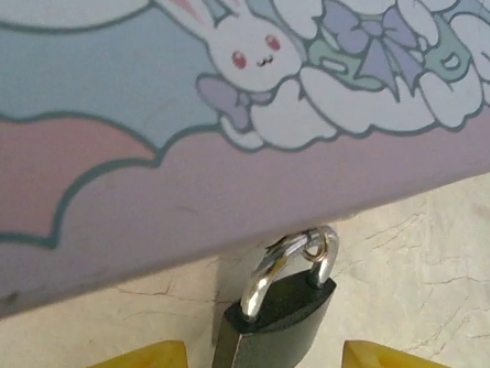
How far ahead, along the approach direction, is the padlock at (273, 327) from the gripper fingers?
around 9 mm
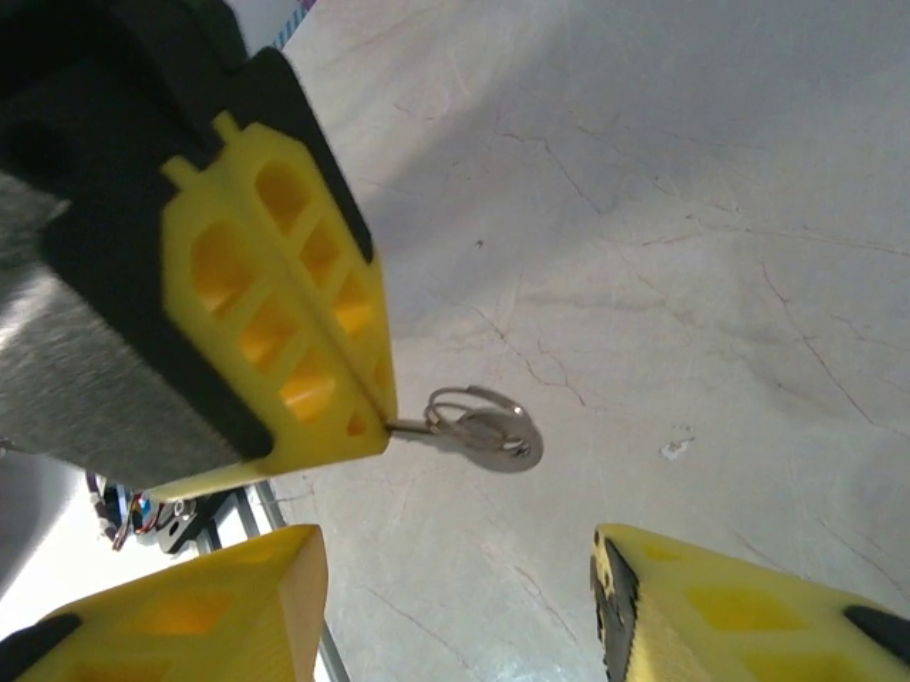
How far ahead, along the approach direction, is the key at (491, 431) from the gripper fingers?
around 17 mm
